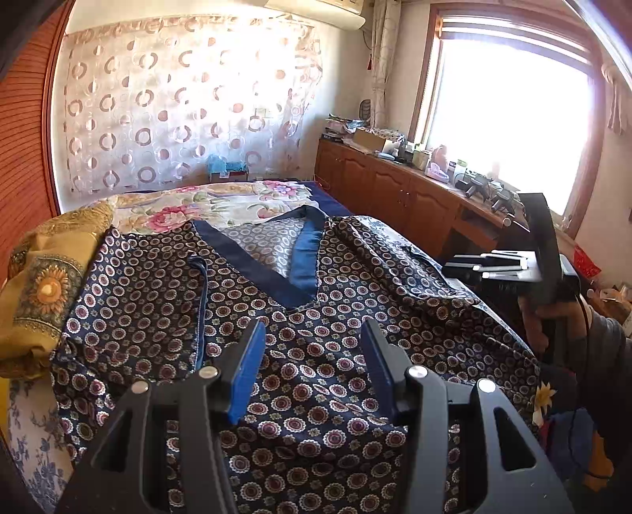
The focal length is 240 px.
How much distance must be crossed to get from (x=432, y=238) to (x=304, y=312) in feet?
4.36

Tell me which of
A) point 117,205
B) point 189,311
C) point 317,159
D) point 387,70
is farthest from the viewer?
point 317,159

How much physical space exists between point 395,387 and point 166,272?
0.956ft

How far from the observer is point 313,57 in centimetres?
155.7

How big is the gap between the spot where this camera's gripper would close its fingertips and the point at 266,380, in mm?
98

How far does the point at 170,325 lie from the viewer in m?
0.21

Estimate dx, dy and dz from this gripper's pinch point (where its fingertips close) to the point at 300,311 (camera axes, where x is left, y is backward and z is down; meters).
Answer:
(0.014, -0.134, 0.019)

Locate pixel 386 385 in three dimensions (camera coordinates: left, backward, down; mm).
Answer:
(-25, -72, 42)

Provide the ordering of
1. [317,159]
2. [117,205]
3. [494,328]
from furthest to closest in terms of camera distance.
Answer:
[317,159], [117,205], [494,328]

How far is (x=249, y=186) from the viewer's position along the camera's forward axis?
4.297 feet

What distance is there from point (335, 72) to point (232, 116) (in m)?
1.06

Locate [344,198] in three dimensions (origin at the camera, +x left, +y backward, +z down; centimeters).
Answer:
(-26.4, -199.3, -54.0)

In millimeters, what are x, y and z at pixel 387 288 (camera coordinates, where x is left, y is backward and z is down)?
(-100, -317, 35)

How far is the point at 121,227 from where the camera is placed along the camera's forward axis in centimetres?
80.3

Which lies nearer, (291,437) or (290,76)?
(291,437)

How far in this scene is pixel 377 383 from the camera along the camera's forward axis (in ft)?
0.26

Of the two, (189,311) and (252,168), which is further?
(252,168)

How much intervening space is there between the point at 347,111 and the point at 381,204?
3.846 ft

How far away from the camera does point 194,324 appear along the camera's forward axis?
0.704ft

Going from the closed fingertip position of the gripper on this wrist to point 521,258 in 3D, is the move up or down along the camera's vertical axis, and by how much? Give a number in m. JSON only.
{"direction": "up", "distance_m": 0.040}

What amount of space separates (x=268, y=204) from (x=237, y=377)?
1.18 metres

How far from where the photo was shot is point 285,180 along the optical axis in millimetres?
2135

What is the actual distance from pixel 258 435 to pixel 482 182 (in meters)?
1.60

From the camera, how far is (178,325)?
0.21m

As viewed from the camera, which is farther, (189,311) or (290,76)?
(290,76)

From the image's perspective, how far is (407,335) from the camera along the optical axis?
258 mm

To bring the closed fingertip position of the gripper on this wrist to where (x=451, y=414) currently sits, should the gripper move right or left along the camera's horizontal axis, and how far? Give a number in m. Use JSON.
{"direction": "right", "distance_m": 0.046}
